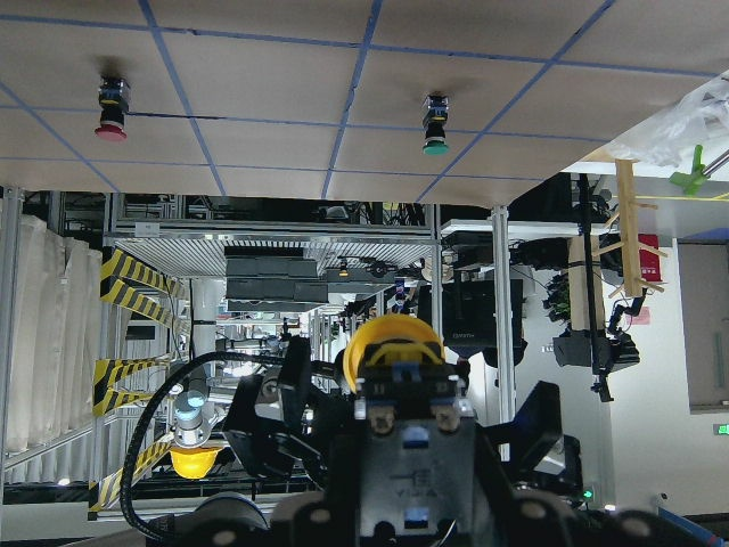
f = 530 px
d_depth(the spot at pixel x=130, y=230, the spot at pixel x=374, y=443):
1.743 m
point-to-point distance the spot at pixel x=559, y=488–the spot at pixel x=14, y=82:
0.853 m
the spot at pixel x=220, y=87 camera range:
0.738 m
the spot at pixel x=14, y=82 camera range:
0.717 m
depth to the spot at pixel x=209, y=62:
0.671 m
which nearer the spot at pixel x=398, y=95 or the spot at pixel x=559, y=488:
the spot at pixel x=559, y=488
